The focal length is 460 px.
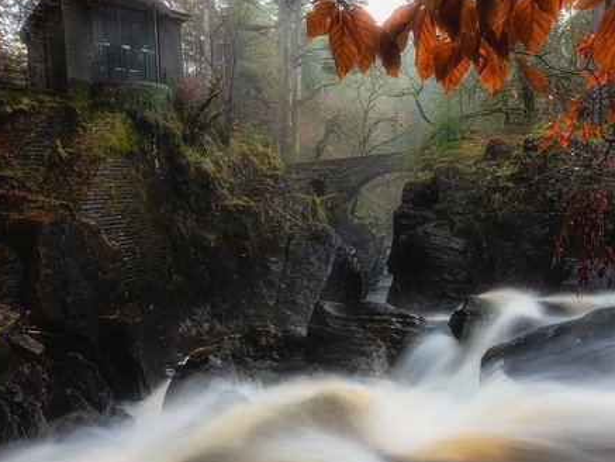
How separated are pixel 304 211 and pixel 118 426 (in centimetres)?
1018

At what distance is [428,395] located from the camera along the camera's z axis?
6.28 m

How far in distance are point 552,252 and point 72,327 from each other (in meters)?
9.04

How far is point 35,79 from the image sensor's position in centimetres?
1491

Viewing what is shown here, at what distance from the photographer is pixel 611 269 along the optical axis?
24.9 ft

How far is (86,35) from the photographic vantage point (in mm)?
15480

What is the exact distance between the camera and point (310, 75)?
29.2 m

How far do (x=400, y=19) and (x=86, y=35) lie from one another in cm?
1716

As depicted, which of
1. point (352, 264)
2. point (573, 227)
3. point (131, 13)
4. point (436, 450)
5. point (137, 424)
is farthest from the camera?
point (131, 13)

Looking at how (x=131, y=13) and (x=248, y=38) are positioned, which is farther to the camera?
(x=248, y=38)

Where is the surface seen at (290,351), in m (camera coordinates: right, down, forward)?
(-0.24, 2.01, 7.91)

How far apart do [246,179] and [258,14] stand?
18.4 m

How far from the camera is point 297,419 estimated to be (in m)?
5.53

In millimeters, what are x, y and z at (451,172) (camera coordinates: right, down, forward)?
(3657, -1481, 11294)

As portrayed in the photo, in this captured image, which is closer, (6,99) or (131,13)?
(6,99)

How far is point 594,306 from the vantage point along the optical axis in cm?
700

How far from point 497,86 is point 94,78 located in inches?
674

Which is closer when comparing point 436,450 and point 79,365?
point 436,450

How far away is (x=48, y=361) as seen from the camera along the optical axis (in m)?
6.94

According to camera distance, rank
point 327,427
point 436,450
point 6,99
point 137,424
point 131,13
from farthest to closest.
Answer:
point 131,13, point 6,99, point 137,424, point 327,427, point 436,450

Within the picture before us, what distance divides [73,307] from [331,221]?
42.9 feet

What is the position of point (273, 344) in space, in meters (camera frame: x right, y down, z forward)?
(-0.53, 1.90, 7.97)

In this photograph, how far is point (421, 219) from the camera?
10825 mm
